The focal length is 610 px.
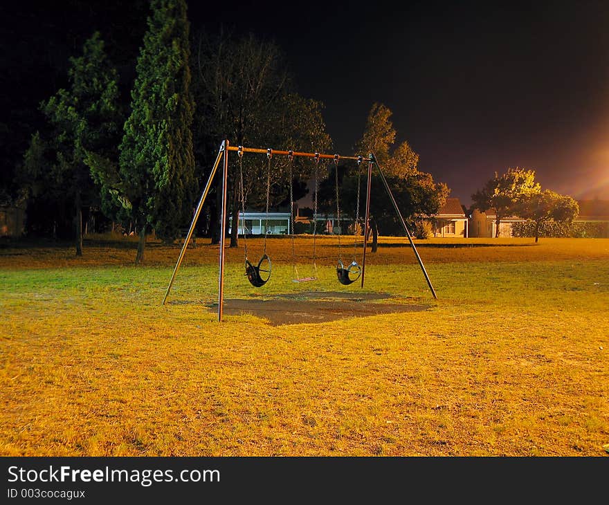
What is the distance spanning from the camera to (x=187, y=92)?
2262 centimetres

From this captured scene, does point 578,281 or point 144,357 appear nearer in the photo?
point 144,357

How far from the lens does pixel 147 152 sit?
22219 mm

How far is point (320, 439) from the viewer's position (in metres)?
4.57

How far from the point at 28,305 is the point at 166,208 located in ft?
37.0

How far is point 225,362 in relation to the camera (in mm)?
7102

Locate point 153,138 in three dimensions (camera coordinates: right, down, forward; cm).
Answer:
(-544, -411, 2211)

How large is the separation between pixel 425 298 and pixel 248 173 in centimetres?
2392

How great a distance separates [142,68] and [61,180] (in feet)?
18.9

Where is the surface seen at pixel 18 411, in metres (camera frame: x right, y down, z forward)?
(-2.46, 1.37, 5.26)

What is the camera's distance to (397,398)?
5652mm

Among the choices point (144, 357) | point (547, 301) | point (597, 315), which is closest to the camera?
point (144, 357)

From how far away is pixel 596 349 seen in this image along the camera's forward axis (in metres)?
7.86

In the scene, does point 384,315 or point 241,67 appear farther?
point 241,67

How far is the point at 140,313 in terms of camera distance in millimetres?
10930

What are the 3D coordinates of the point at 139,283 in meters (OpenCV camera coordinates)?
(-4.40, 0.84, 16.30)

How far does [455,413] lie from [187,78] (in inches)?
773

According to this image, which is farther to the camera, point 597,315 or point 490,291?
point 490,291

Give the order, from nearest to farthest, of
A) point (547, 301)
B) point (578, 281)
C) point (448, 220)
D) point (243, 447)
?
point (243, 447), point (547, 301), point (578, 281), point (448, 220)

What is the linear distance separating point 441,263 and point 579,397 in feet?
63.2

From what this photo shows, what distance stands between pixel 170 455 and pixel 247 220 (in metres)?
71.2

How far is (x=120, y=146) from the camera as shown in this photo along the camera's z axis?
75.3 ft

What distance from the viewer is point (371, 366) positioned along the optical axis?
686cm
